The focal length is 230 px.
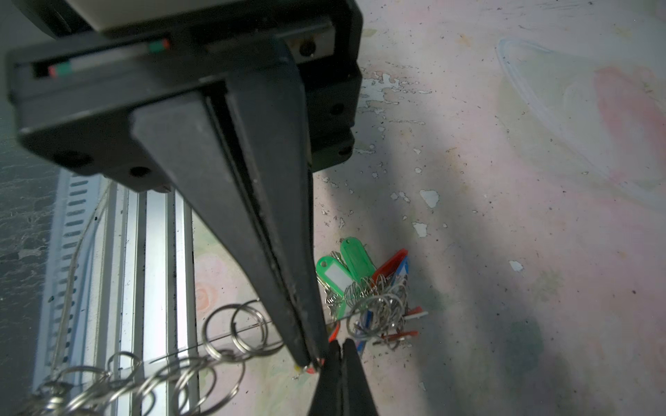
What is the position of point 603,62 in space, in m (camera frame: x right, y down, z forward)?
(0.344, -0.190, 0.306)

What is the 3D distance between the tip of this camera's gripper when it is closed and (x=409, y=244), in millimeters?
157

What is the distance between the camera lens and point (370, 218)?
24.1 cm

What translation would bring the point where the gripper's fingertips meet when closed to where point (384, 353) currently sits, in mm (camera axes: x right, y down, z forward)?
(40, 59, 109)

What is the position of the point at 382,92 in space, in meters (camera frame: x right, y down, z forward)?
(0.054, -0.145, 0.292)

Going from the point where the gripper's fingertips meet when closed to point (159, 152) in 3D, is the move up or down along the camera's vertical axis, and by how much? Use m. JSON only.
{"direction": "up", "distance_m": 0.065}

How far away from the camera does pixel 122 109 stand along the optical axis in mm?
56

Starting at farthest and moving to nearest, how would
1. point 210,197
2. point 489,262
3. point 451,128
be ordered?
point 451,128 → point 489,262 → point 210,197

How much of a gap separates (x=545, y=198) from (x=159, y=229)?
1.326ft

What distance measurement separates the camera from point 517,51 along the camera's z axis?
31.2cm

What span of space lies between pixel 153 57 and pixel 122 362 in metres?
0.254

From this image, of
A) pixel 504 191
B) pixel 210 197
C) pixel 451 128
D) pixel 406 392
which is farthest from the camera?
pixel 451 128

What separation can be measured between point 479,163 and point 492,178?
20mm

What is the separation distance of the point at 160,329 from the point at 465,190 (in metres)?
0.322

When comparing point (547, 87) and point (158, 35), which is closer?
point (158, 35)

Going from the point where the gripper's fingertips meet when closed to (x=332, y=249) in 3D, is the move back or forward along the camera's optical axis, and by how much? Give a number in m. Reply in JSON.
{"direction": "forward", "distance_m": 0.136}

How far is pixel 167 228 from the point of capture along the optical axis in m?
0.240

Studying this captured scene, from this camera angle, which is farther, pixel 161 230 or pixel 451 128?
pixel 451 128

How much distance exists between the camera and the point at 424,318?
212 mm

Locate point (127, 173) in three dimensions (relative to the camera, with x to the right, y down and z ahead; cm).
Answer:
(-6.8, -1.3, 7.5)

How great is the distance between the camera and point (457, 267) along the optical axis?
0.226 metres

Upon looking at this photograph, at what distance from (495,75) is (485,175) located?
0.456 ft

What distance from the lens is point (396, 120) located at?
0.279 m

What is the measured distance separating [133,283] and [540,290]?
0.386 m

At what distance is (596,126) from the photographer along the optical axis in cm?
27.5

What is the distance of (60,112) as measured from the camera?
5.4cm

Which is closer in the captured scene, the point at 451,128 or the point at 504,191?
the point at 504,191
